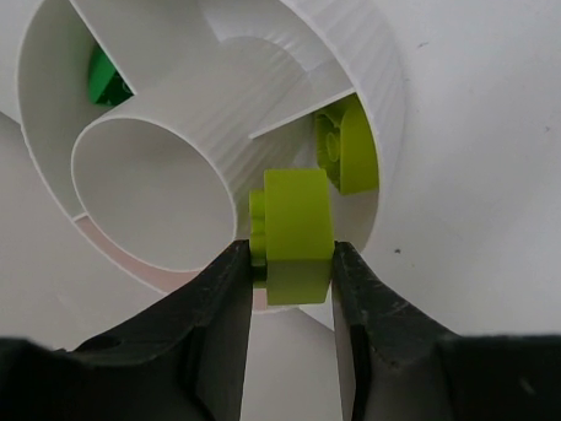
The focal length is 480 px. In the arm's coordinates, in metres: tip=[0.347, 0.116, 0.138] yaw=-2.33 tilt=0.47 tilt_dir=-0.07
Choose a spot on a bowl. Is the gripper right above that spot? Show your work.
Bowl: at (368, 46)
Where the gripper would land: (291, 251)
Gap right in the image ≈ 0.010 m
Gap up in the image ≈ 0.052 m
Image right, in the arm's axes = (cos(yaw), sin(yaw)) = (cos(-2.33), sin(-2.33)) = (-0.688, -0.725)
Image up, in the arm's axes = (-sin(yaw), cos(yaw)) = (0.725, -0.688)
Move = gap right * image right + gap up * image up = 0.010 * (-0.688, -0.725) + 0.052 * (0.725, -0.688) = (0.031, -0.043) m
New position = tip + move = (0.347, 0.116) + (0.031, -0.043) = (0.378, 0.073) m
Length of the move = sqrt(0.031^2 + (-0.043)^2) = 0.053 m
Lined up (within 0.02 m)? 0.053 >= 0.02, so no
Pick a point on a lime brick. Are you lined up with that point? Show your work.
Lime brick: at (297, 220)
Where the gripper would land: (291, 251)
Gap right in the image ≈ 0.002 m
Gap up in the image ≈ 0.013 m
Image right, in the arm's axes = (cos(yaw), sin(yaw)) = (cos(-2.33), sin(-2.33)) = (-0.688, -0.725)
Image up, in the arm's axes = (-sin(yaw), cos(yaw)) = (0.725, -0.688)
Move = gap right * image right + gap up * image up = 0.002 * (-0.688, -0.725) + 0.013 * (0.725, -0.688) = (0.008, -0.010) m
New position = tip + move = (0.347, 0.116) + (0.008, -0.010) = (0.355, 0.106) m
Length of the move = sqrt(0.008^2 + (-0.010)^2) = 0.013 m
Lined up (within 0.02 m)? 0.013 < 0.02, so yes
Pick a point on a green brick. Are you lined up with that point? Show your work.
Green brick: at (104, 81)
Where the gripper would land: (291, 251)
Gap right in the image ≈ -0.106 m
Gap up in the image ≈ 0.029 m
Image right, in the arm's axes = (cos(yaw), sin(yaw)) = (cos(-2.33), sin(-2.33)) = (-0.688, -0.725)
Image up, in the arm's axes = (-sin(yaw), cos(yaw)) = (0.725, -0.688)
Move = gap right * image right + gap up * image up = -0.106 * (-0.688, -0.725) + 0.029 * (0.725, -0.688) = (0.094, 0.057) m
New position = tip + move = (0.347, 0.116) + (0.094, 0.057) = (0.441, 0.173) m
Length of the move = sqrt(0.094^2 + 0.057^2) = 0.110 m
Lined up (within 0.02 m)? 0.110 >= 0.02, so no
